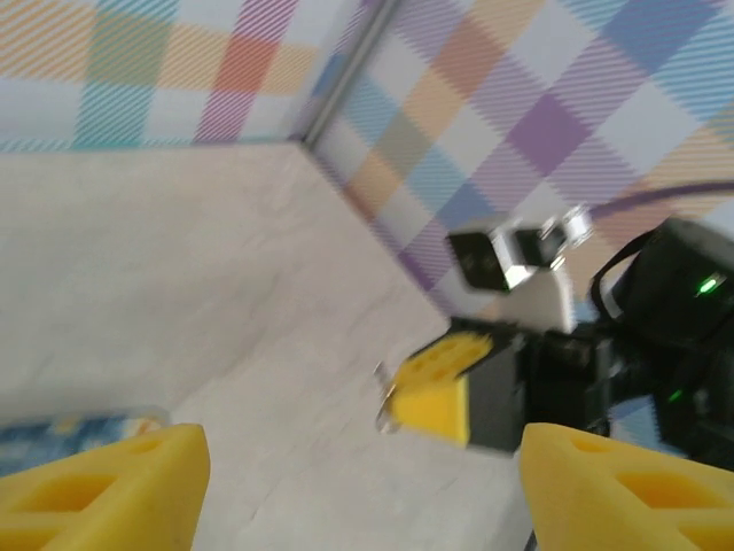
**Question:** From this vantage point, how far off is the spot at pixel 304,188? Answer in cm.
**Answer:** The camera is 76.9 centimeters from the spot at pixel 304,188.

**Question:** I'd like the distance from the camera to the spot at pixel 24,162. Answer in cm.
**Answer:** Roughly 49.9 centimeters from the viewpoint.

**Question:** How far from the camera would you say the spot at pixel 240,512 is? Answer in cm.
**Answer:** Roughly 39.6 centimeters.

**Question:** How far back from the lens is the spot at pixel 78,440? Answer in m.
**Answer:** Somewhere near 0.298 meters.

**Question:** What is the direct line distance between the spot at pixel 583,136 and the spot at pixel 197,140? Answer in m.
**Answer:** Straight line: 0.578 meters.

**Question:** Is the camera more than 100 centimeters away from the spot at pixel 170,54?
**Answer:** no

